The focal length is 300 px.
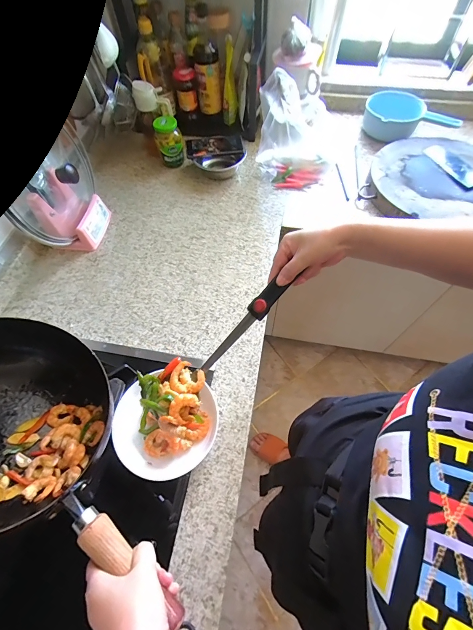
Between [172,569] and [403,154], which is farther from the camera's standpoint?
[403,154]

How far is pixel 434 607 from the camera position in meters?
0.16

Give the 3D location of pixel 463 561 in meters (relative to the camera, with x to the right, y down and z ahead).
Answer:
(0.122, 0.133, 0.161)

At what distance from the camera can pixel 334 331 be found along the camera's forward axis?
134.7cm

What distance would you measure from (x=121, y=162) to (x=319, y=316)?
0.95m

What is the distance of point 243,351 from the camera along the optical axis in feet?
1.98

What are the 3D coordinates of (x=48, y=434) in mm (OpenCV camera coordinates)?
(-293, 186, 466)

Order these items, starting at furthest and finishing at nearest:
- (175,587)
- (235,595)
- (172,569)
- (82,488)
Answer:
(235,595) → (172,569) → (82,488) → (175,587)

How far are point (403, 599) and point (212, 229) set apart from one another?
72.4cm

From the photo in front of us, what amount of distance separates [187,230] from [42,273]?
36.6 centimetres

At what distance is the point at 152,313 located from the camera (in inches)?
25.76

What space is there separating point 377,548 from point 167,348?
485mm

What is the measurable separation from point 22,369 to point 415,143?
110.6 cm

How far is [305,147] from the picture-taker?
2.701 ft

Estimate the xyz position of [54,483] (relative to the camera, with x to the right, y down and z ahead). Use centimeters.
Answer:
(-25.2, 23.3, 41.3)

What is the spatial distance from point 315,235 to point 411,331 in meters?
1.02

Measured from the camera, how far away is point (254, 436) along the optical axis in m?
1.27

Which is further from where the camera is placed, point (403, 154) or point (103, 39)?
point (403, 154)

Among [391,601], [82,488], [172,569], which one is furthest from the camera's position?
[172,569]

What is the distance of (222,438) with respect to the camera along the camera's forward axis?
0.53 m

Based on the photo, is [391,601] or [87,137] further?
[87,137]

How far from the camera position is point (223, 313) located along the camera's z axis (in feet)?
2.13

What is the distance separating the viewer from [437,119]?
0.87m
